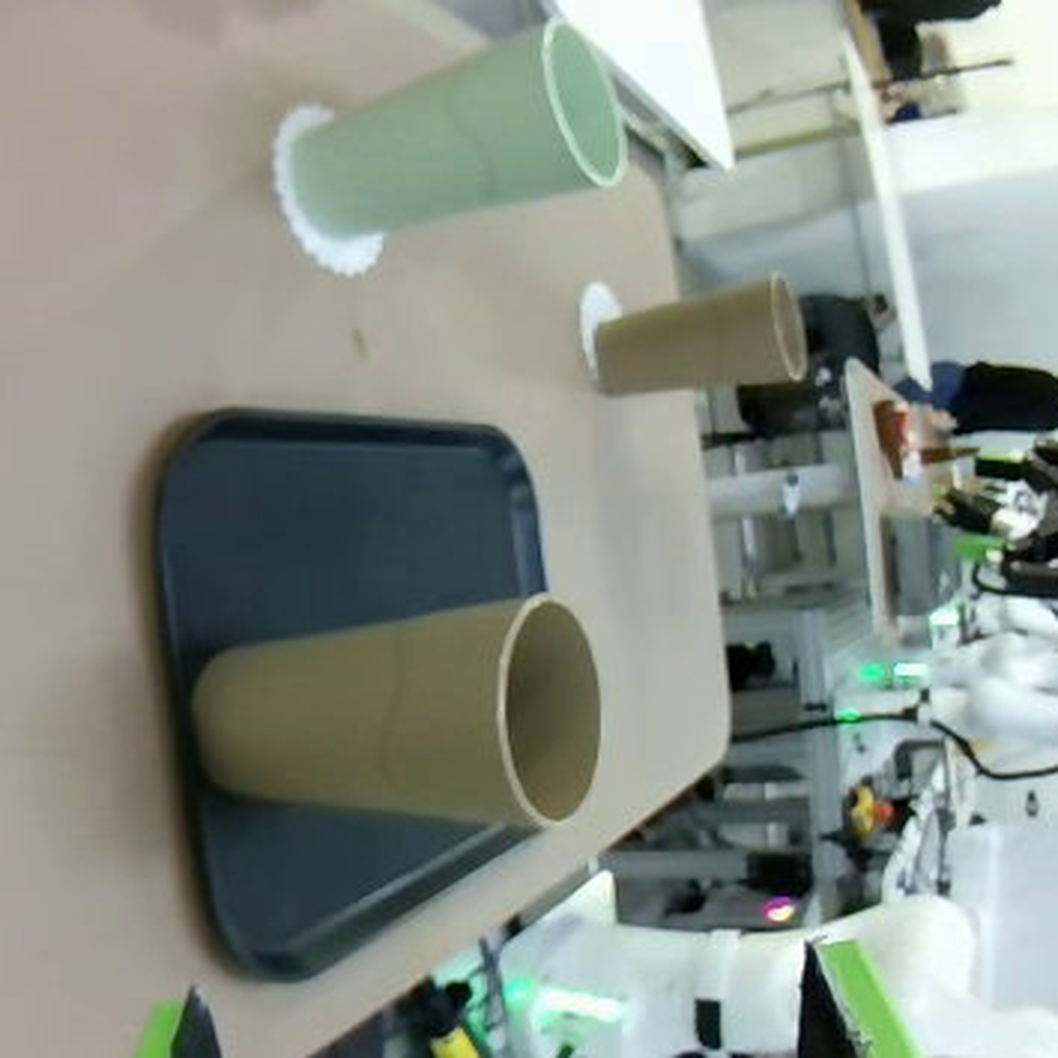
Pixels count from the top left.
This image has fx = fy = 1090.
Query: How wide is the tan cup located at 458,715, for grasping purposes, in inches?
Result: 2.8 inches
